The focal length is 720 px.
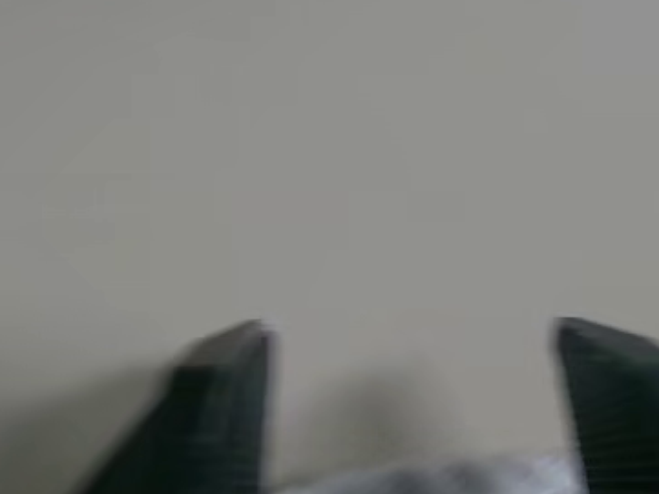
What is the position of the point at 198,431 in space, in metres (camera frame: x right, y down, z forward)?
(-0.013, 0.018, 0.069)

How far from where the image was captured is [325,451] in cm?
10.6

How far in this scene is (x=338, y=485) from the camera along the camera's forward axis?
103 millimetres

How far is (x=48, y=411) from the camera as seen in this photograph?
0.109 metres

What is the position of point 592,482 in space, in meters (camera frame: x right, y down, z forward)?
(0.032, 0.029, 0.085)

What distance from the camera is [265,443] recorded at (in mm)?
97

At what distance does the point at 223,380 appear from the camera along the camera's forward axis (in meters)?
0.077

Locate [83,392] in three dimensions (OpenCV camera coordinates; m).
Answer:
(-0.038, 0.023, 0.112)

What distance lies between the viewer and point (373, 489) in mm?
103

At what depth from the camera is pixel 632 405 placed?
7.6 centimetres

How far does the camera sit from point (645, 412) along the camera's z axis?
7.4 centimetres

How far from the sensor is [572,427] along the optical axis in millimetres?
95
